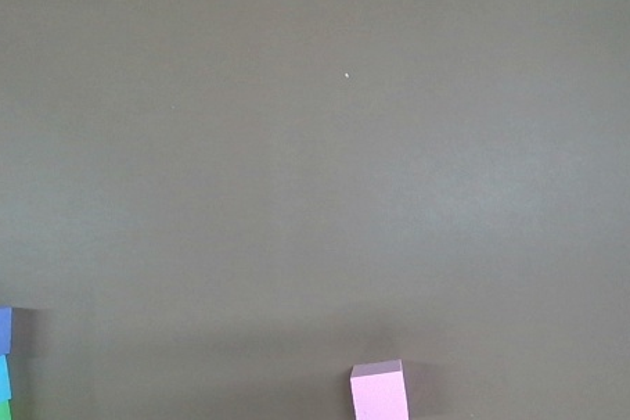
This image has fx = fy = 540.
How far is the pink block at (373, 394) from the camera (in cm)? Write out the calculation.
Actual size: about 5.9 cm
Edge pixels: (353, 397), (404, 390)
Apparent size = sqrt((404 - 353)^2 + (397 - 390)^2) = 51 px
Distance = focal length * actual size / apparent size = 540 * 5.9 / 51 = 62.5 cm
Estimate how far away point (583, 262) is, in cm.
66.3
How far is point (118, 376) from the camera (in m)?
0.679
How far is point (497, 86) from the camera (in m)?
0.655
